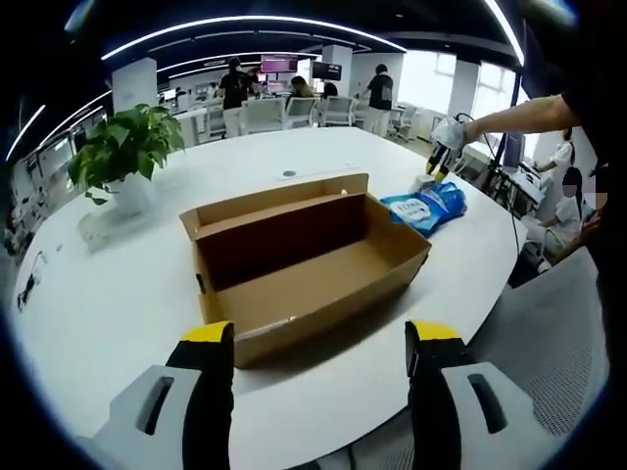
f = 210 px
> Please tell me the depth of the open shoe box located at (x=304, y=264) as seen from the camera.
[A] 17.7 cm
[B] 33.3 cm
B
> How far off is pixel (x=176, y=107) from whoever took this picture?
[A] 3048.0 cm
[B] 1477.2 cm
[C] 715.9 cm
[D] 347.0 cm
D
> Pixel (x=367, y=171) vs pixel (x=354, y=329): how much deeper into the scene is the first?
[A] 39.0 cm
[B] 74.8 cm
A
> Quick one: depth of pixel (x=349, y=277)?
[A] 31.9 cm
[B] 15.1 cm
A
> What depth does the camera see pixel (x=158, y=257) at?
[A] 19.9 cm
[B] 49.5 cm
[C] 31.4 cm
C
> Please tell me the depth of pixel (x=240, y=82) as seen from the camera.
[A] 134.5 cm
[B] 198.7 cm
B
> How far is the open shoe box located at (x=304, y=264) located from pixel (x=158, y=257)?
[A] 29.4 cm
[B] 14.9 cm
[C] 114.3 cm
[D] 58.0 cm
A
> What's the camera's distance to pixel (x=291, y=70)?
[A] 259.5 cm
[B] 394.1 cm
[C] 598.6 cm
A
